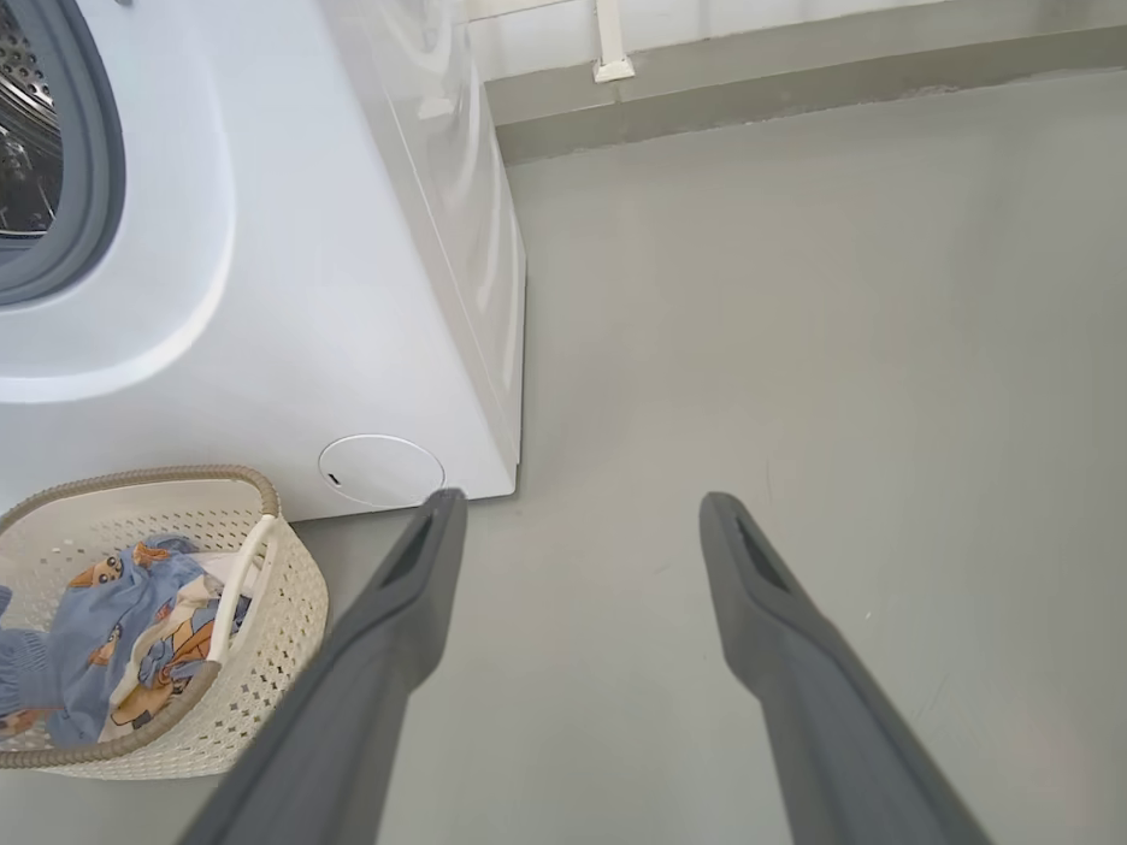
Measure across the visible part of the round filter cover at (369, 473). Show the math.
Real span ≈ 10.6 cm
Edge pixels: (319, 473), (443, 473)
Span in pixels = 443 − 319 = 124 px
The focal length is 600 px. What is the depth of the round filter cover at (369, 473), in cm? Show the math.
Distance = focal length × real span ÷ span in pixels = 600 × 10.6 ÷ 124 = 51.3 cm
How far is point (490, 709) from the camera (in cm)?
43.6
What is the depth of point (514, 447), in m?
0.536
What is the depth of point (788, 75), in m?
0.968
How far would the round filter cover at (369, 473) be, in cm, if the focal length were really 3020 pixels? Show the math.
Distance = focal length × real span ÷ span in pixels = 3020 × 10.6 ÷ 124 = 258.2 cm
